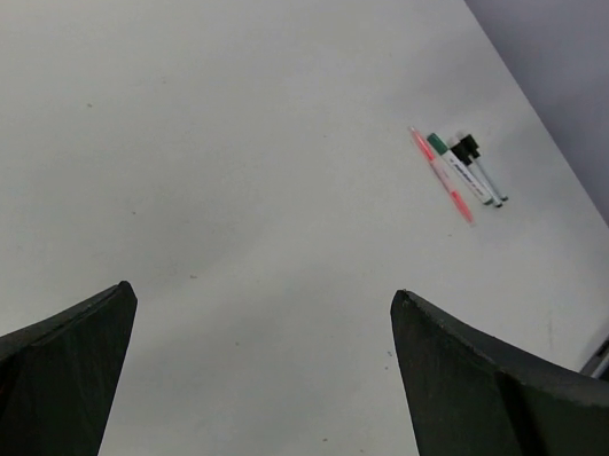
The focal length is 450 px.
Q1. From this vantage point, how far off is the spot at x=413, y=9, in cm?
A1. 67.7 cm

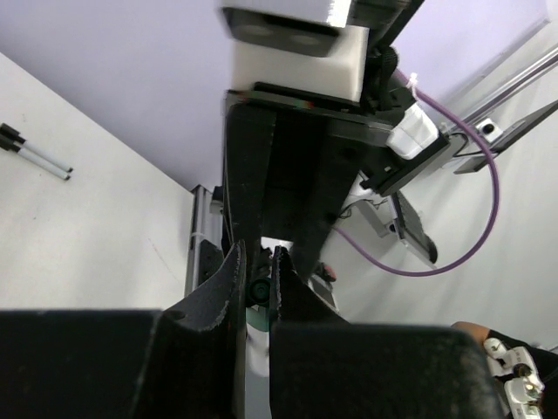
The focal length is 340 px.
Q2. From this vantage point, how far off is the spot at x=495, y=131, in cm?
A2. 79.3 cm

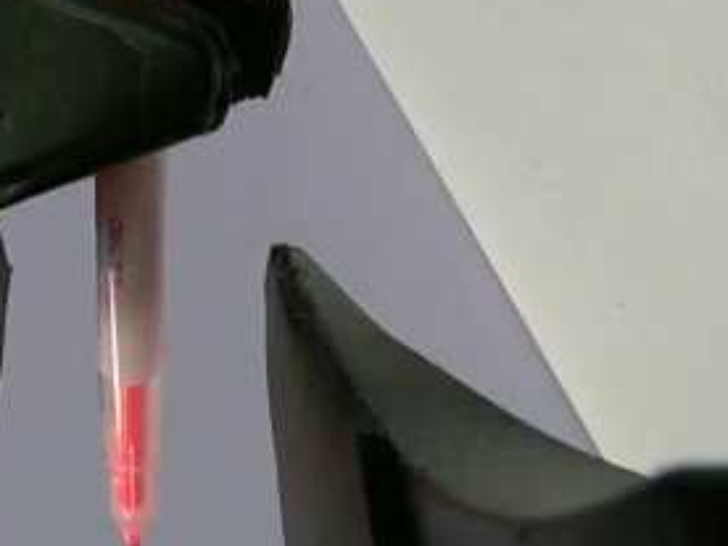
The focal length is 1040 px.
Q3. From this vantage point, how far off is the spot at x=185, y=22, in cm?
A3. 11.1 cm

